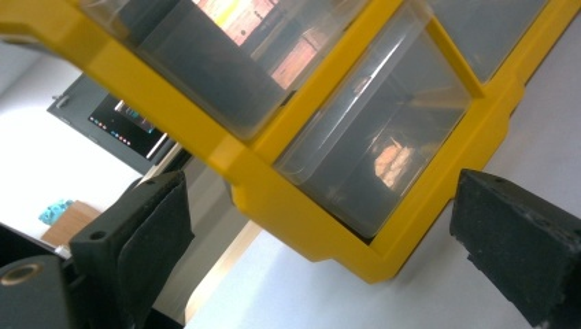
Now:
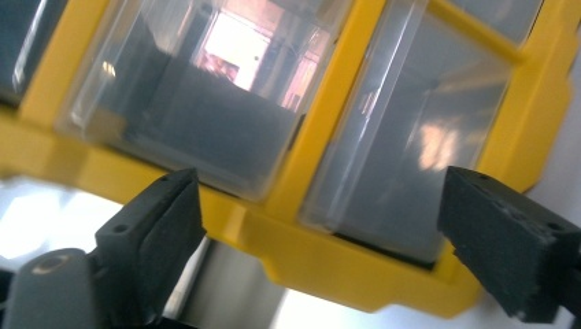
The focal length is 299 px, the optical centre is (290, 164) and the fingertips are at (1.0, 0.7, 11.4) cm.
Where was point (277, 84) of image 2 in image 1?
[270, 50]
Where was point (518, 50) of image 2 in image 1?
[480, 87]
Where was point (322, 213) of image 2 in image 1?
[295, 166]
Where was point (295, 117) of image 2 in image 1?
[285, 91]
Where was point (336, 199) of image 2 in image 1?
[310, 158]
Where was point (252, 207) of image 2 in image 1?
[239, 142]
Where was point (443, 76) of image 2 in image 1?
[418, 92]
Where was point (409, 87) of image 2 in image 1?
[387, 94]
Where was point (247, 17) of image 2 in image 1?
out of view
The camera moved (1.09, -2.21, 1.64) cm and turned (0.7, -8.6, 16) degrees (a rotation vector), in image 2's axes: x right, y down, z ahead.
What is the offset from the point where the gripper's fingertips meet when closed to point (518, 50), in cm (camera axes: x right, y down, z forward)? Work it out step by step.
Same point in image 1: (480, 87)
Lens distortion: small
With the camera's turn undone = (480, 87) rotated by (-0.7, 8.6, -16) degrees = (516, 21)
Disparity in y = 21 − 50 = -29 px
Pixels from centre = 21 − 164 = -143 px
Depth = (focal length × move down − pixels from centre × move ahead) ÷ disparity = (299 × (-2.21) − (-143) × 1.64) ÷ (-29) = (-660.79 − (-234.52)) ÷ (-29) = -426.27 ÷ (-29) = 14.7 cm
Right of the camera = (x − centre x) × depth ÷ focal length = (518 − 290) × 14.7 ÷ 299 = 11.2 cm
Down from the camera = (y − centre y) × depth ÷ focal length = (50 − 164) × 14.7 ÷ 299 = -5.6 cm
Offset = (right, down, depth) − fingertips = (11.2, -5.6, 14.7) − (1.0, 0.7, 11.4) = (10.2, -6.3, 3.3) cm
Would closing now pinch that exact spot? no
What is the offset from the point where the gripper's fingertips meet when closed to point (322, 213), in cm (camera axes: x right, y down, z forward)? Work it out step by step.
Same point in image 1: (295, 166)
Lens distortion: small
With the camera's turn undone = (295, 166) rotated by (-0.7, 8.6, -16) degrees = (341, 162)
Disparity in y = 162 − 213 = -51 px
Pixels from centre = 162 − 164 = -2 px
Depth = (focal length × move down − pixels from centre × move ahead) ÷ disparity = (299 × (-2.21) − (-2) × 1.64) ÷ (-51) = (-660.79 − (-3.28)) ÷ (-51) = -657.51 ÷ (-51) = 12.9 cm
Right of the camera = (x − centre x) × depth ÷ focal length = (322 − 290) × 12.9 ÷ 299 = 1.4 cm
Down from the camera = (y − centre y) × depth ÷ focal length = (213 − 164) × 12.9 ÷ 299 = 2.1 cm
Offset = (right, down, depth) − fingertips = (1.4, 2.1, 12.9) − (1.0, 0.7, 11.4) = (0.4, 1.4, 1.5) cm
Would closing now pinch that exact spot? maybe
